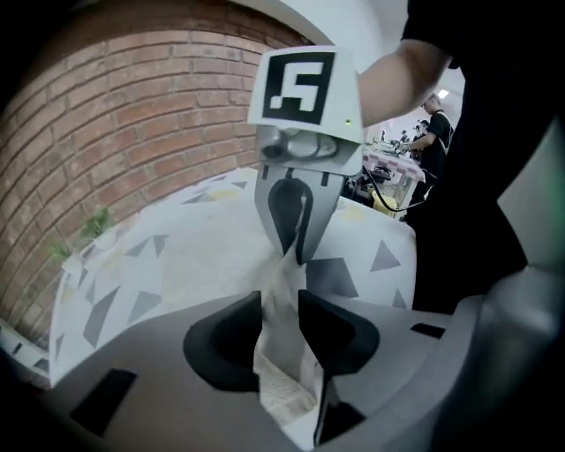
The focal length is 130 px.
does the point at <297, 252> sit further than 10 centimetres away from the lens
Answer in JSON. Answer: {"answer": true}
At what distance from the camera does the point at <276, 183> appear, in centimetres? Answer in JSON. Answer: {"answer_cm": 13.7}
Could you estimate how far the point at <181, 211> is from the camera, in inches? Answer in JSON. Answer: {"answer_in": 11.3}
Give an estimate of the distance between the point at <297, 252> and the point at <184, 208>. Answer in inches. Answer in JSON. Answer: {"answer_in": 12.1}
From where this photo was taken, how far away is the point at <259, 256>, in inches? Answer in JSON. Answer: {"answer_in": 7.3}
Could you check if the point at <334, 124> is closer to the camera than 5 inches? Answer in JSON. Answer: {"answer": true}
